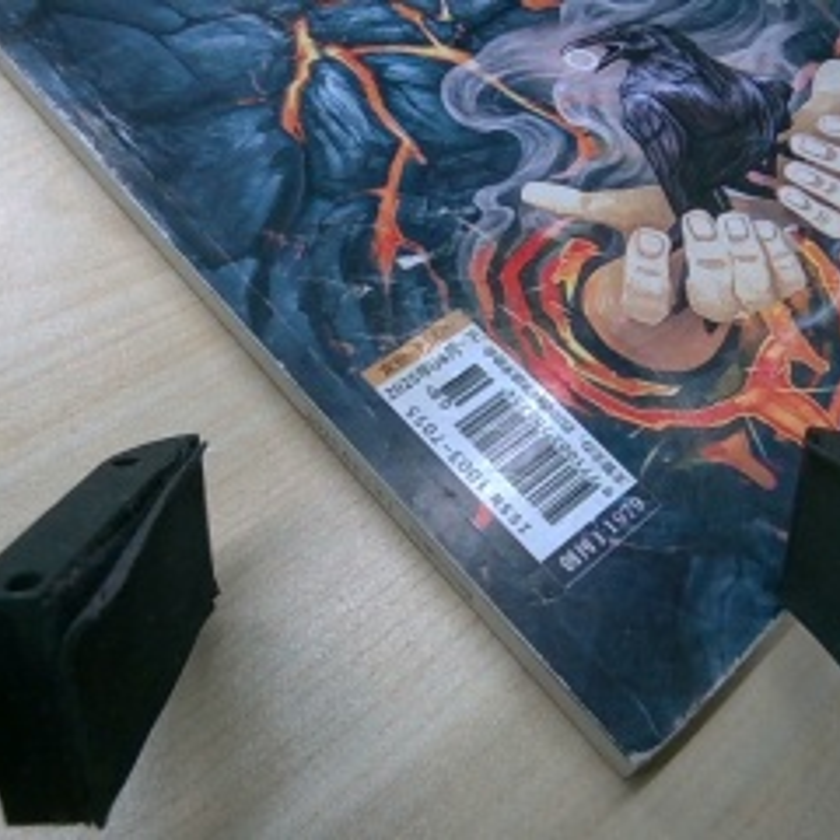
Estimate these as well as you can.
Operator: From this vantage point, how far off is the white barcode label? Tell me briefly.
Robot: Roughly 11.4 cm from the viewpoint.
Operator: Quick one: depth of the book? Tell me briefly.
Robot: Roughly 13.4 cm from the viewpoint.
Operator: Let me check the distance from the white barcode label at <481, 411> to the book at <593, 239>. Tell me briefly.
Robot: Roughly 4.2 cm.
